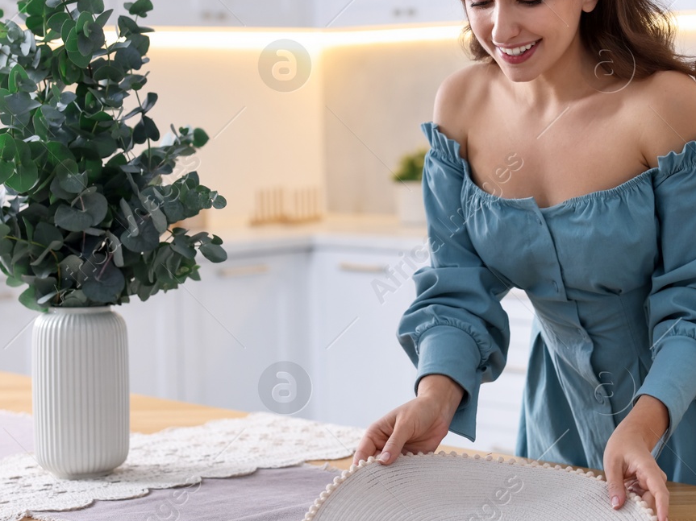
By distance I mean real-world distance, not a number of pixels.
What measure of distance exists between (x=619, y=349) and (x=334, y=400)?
8.85ft

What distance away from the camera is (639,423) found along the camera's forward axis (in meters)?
1.28

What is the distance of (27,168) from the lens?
4.66 feet

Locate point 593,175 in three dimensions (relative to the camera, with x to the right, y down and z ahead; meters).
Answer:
(0.28, -0.10, 1.54)

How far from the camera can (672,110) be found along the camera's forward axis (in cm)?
150

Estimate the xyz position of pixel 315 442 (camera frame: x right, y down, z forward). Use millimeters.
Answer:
(-38, 218, 1627)

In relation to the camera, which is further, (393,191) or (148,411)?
(393,191)

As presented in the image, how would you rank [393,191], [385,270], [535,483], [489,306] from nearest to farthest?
[535,483] → [489,306] → [385,270] → [393,191]

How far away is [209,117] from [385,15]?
73cm

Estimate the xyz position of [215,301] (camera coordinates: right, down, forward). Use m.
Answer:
(-0.39, 0.12, 4.04)

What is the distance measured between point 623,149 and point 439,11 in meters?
2.64

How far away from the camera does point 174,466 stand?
1535 millimetres

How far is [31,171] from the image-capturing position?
1.42 meters

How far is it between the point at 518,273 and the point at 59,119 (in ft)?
1.79

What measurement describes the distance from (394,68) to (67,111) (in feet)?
10.7

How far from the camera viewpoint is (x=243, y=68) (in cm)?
463

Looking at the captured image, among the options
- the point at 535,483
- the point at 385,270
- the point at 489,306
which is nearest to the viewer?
the point at 535,483

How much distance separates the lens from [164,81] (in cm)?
444

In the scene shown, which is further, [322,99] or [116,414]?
[322,99]

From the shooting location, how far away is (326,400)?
4.28 metres

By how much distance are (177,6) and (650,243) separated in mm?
2888

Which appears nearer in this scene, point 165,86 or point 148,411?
point 148,411

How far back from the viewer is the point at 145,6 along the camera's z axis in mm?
1511
